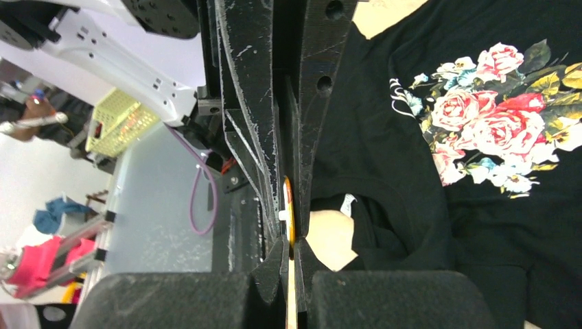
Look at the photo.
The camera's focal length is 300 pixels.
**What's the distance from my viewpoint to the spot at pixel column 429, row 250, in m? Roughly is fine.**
Looks like 0.26 metres.

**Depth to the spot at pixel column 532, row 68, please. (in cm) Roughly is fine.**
The spot at pixel column 532, row 68 sits about 35 centimetres away.

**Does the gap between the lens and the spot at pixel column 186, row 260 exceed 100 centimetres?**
No.

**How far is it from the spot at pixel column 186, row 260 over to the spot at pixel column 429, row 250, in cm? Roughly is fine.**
Around 46 centimetres.

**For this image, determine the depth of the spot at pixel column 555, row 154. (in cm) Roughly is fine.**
Approximately 30 centimetres.

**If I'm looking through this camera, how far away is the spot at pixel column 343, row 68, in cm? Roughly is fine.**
Close to 54 centimetres.

